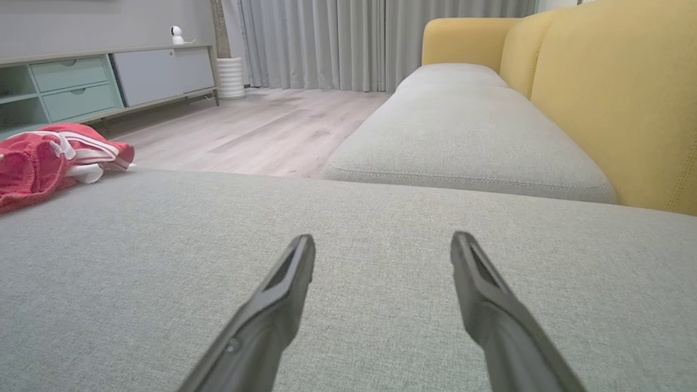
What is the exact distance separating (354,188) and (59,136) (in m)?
0.430

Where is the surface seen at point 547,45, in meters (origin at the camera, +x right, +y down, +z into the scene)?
(0.778, -0.593, 1.290)

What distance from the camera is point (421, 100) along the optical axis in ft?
3.555

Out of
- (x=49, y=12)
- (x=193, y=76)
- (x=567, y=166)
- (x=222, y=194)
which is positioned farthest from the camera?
(x=193, y=76)

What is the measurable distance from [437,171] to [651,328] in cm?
42.5

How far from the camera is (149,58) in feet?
7.956

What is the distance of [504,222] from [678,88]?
0.418 meters

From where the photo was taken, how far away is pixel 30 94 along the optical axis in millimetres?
1810

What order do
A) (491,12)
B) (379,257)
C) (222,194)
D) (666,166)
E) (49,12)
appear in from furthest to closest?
(491,12) → (49,12) → (666,166) → (222,194) → (379,257)

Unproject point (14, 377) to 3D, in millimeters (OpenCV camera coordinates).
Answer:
(-213, 115, 215)

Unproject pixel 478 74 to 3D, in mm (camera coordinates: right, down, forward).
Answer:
(720, -676, 1864)

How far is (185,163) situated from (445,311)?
178.9 centimetres

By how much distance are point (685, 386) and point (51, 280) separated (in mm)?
469

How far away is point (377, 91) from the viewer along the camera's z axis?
3773mm

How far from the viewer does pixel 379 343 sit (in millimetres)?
213

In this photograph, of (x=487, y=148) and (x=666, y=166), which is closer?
(x=666, y=166)

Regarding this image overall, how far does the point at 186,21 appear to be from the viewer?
3.190 m

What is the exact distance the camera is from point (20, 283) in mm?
296

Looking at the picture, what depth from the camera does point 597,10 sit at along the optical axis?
0.880 metres

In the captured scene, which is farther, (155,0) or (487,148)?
(155,0)

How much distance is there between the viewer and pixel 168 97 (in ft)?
8.581

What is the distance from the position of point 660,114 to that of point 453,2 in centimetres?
333.0

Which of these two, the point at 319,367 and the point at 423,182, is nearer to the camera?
the point at 319,367
